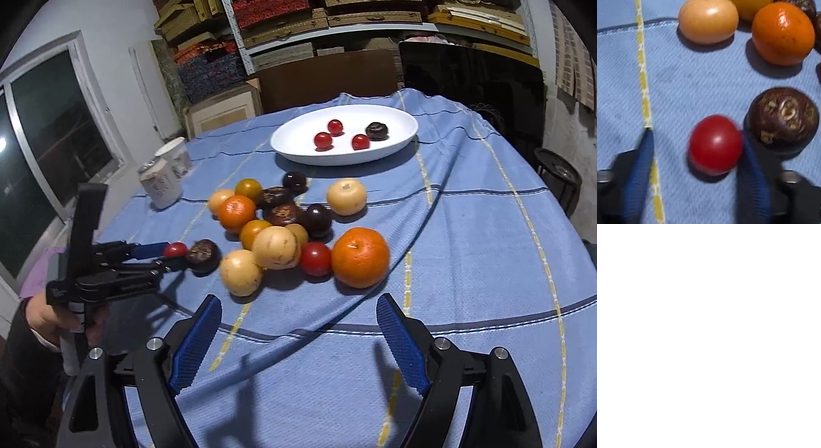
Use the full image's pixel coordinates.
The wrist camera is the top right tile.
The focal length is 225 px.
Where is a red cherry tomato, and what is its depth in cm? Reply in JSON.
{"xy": [716, 144], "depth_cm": 10.2}
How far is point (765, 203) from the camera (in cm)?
6.7
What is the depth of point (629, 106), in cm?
14.0
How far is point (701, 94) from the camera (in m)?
0.146
